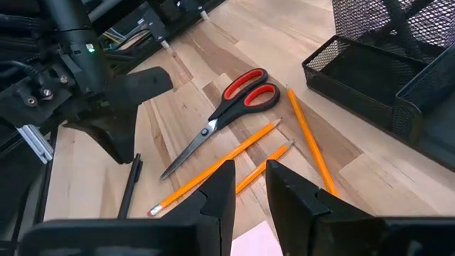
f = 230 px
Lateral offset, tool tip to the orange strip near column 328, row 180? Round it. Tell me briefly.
From here, 3 in right.
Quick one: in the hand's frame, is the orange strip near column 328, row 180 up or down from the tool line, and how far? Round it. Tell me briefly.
Move 2 in down.
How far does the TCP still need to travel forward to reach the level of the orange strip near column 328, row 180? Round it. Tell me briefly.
Still 3 in.
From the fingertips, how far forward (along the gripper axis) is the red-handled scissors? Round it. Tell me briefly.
8 in more.
